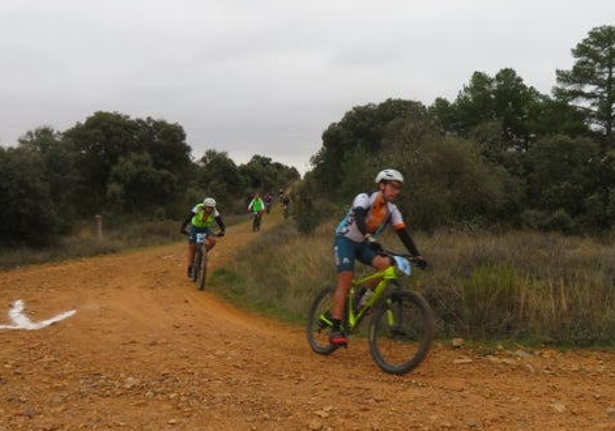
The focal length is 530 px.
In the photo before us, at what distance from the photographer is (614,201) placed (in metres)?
21.5

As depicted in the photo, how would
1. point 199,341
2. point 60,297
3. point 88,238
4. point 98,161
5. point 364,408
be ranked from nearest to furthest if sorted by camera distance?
point 364,408
point 199,341
point 60,297
point 88,238
point 98,161

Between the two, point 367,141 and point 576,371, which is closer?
point 576,371

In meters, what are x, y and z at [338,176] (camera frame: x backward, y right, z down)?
(-39.49, 2.37, -2.86)

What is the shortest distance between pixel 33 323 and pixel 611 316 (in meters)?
7.66

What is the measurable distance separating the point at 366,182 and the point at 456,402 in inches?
600

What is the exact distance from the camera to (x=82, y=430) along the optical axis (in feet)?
12.8

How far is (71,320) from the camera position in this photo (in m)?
7.57

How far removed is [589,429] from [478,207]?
17.4m

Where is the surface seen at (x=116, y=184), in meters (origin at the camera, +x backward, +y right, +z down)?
(-35.25, -12.64, -2.01)

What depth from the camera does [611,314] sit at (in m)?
6.32

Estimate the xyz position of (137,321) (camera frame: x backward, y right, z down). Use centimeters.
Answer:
(-763, -247, 155)

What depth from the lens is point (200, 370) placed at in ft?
17.4

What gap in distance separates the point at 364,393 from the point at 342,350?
1.80m

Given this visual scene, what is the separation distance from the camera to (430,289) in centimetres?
731

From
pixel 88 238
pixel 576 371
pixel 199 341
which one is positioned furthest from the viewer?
pixel 88 238

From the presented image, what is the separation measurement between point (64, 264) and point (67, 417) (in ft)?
43.4

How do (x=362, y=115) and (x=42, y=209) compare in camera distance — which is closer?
(x=42, y=209)

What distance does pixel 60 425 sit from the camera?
4.01 metres

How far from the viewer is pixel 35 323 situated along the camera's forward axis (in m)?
7.43

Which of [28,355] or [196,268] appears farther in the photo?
[196,268]

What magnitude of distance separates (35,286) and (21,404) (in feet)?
23.2

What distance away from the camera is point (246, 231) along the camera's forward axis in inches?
972
